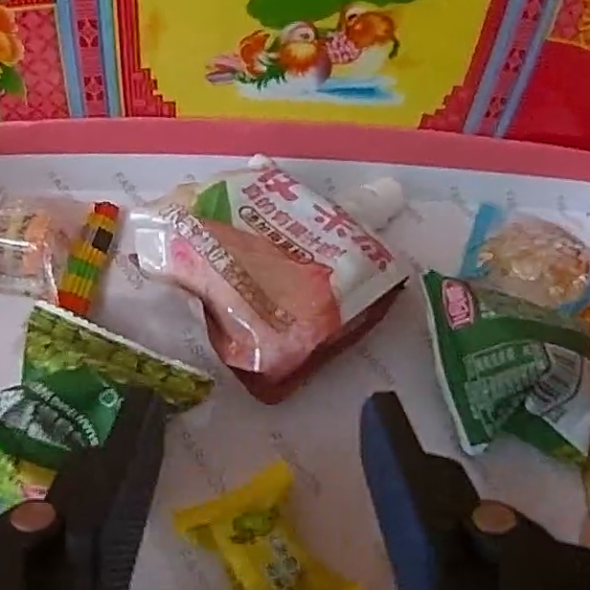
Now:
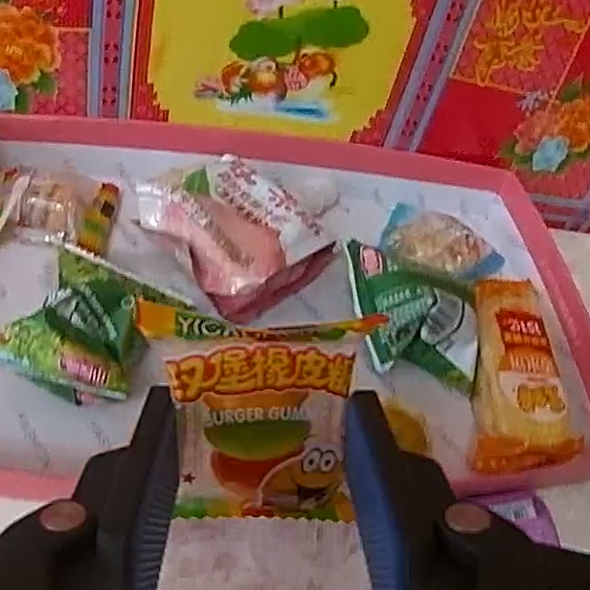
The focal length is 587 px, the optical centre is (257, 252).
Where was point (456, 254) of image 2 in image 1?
[562, 276]
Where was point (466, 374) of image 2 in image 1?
[580, 449]
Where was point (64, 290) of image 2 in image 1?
[17, 391]
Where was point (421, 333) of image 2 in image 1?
[526, 404]
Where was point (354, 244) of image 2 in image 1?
[434, 278]
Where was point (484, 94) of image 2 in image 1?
[589, 60]
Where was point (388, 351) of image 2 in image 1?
[482, 431]
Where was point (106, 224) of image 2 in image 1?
[100, 261]
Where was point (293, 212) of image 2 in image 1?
[349, 237]
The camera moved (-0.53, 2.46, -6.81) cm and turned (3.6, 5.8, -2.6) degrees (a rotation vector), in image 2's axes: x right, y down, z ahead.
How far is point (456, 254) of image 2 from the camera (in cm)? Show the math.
In image 1: (562, 276)
Lens distortion: too large to triangulate
Depth by eye ≈ 25.8 cm
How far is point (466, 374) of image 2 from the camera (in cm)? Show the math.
In image 1: (580, 449)
Lens distortion: too large to triangulate
Depth by eye ≈ 22.6 cm
